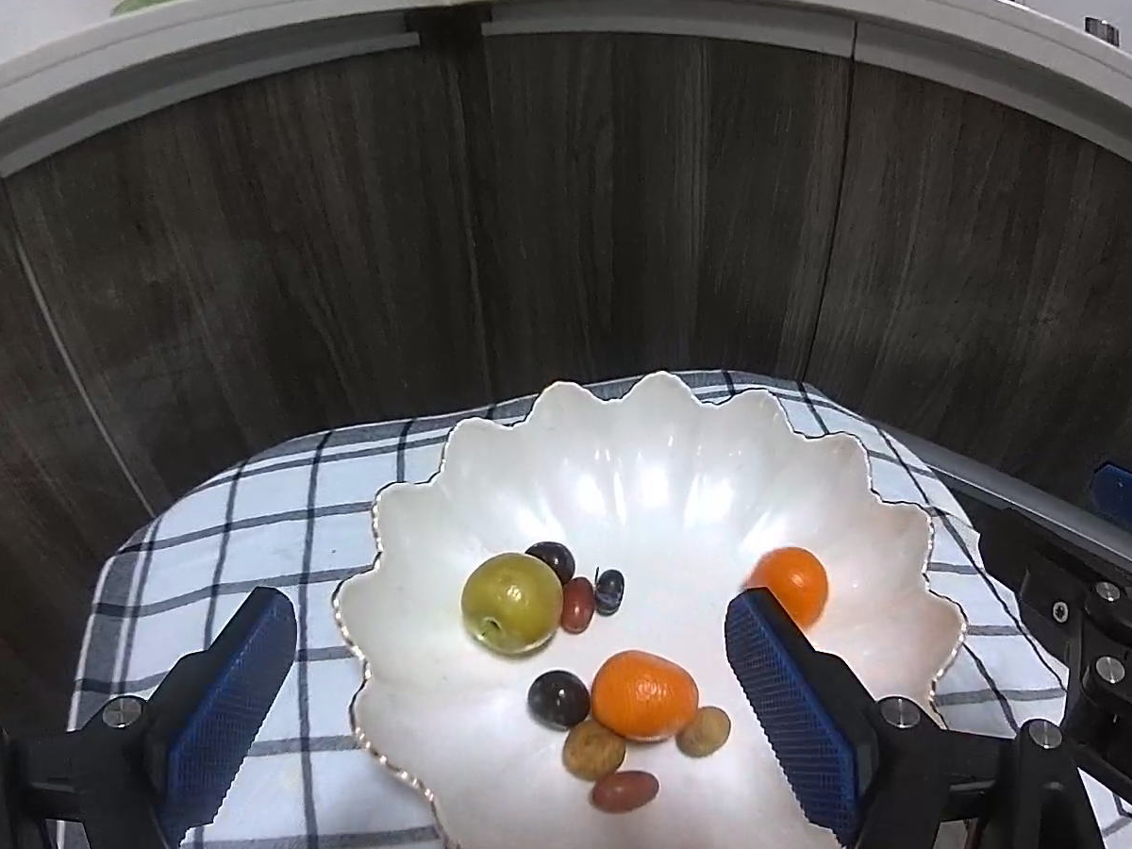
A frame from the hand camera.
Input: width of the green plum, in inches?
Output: 1.9
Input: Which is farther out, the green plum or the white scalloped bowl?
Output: white scalloped bowl
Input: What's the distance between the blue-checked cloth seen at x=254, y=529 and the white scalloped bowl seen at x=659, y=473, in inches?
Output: 10.4
